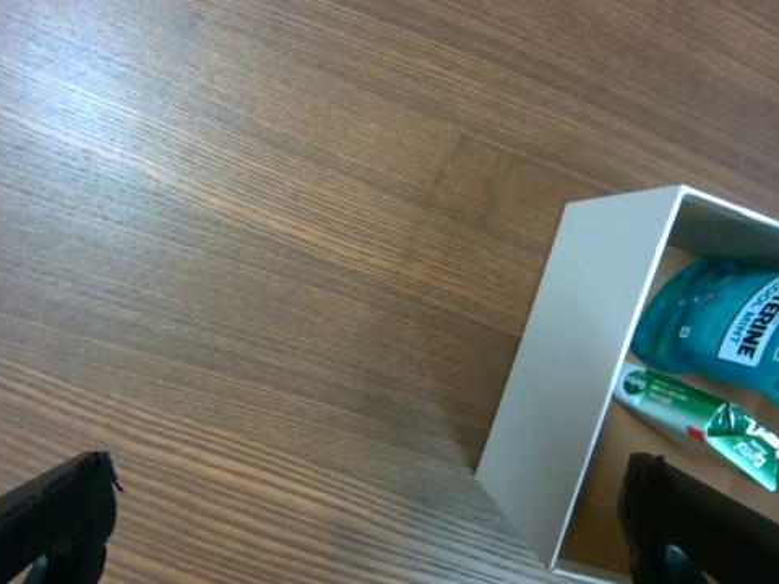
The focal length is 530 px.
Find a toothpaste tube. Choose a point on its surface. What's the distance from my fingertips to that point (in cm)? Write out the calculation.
Where the fingertips would meet: pixel (364, 479), depth ≈ 9.5 cm
Toothpaste tube: pixel (679, 406), depth ≈ 27.2 cm
Forward = object depth − fingertip depth = 27.2 − 9.5 = 17.7 cm
Right of the fingertips ≈ 16.2 cm
Down from the fingertips ≈ 2.5 cm
Distance = √(forward² + right² + down²) = √(17.7² + 16.2² + 2.5²) = 24.1 cm
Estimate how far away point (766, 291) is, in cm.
26.6
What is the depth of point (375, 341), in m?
0.321
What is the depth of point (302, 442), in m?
0.320
